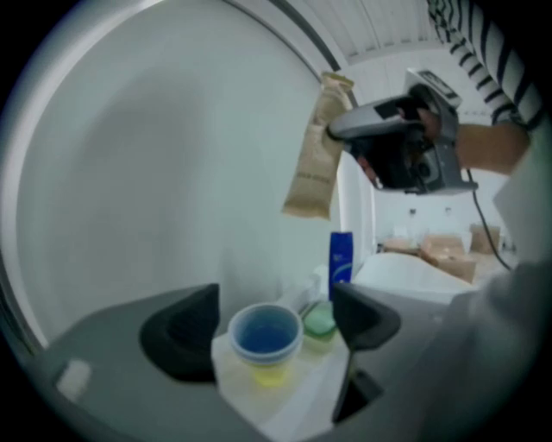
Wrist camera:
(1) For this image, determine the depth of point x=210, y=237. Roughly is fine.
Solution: 27 centimeters, roughly.
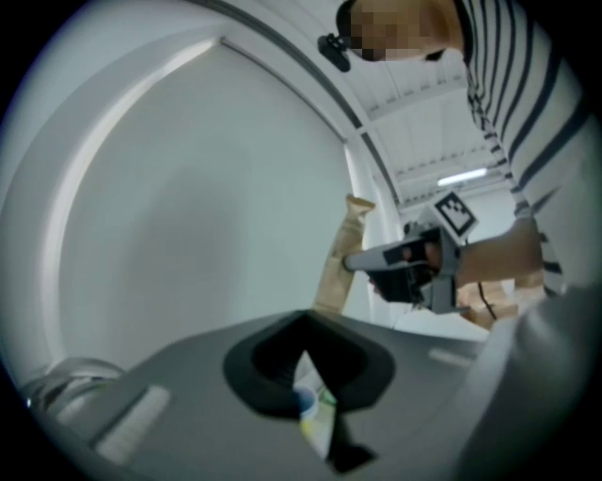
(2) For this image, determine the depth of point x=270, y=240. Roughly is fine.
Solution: 45 centimeters, roughly.
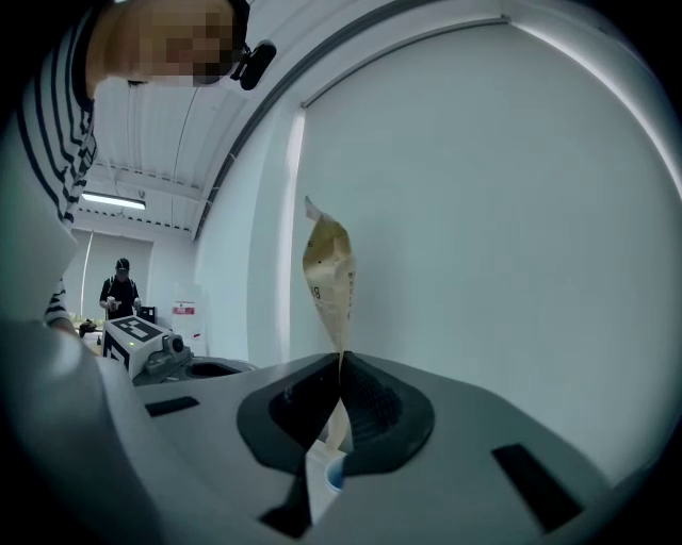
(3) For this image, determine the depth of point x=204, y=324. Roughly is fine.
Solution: 103 centimeters, roughly.
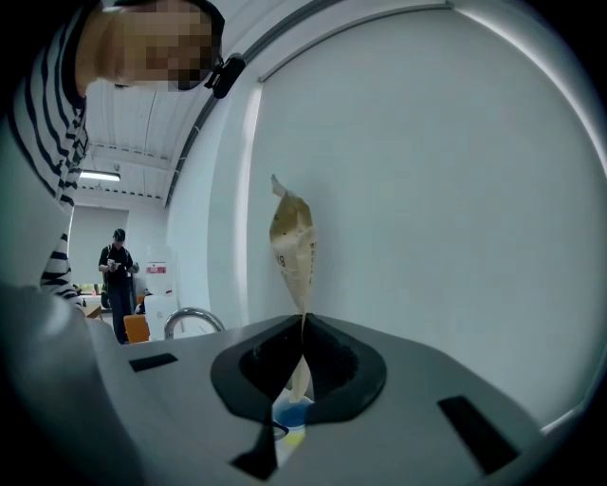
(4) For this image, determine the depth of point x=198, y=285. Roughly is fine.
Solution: 53 centimeters, roughly.
